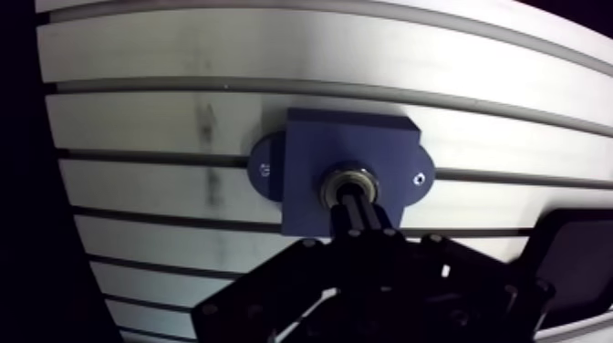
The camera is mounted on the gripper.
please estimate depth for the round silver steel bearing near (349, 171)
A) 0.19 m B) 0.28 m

A)

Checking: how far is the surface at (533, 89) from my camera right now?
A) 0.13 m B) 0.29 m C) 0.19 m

C)

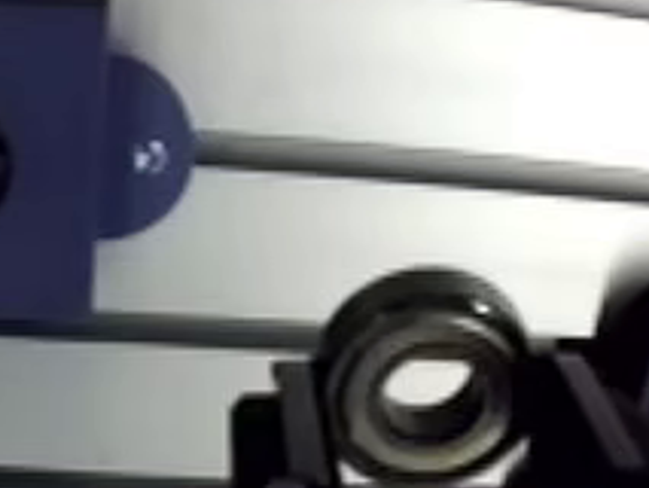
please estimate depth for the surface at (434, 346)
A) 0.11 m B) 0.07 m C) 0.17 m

C)

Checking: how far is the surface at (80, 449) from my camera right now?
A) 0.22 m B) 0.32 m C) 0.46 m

B)

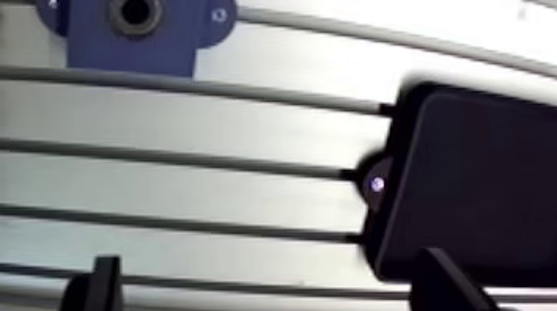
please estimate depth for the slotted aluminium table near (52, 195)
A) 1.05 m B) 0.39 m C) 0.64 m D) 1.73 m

B)

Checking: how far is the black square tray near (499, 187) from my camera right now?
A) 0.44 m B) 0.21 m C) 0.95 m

A)

